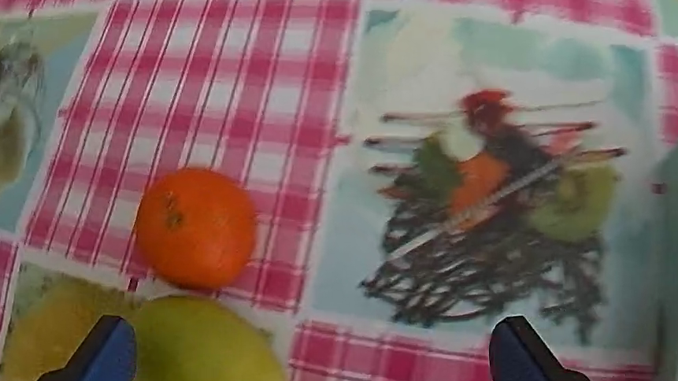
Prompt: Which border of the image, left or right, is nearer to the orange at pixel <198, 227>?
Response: Left.

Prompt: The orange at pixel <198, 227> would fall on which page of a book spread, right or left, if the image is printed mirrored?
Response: Right.

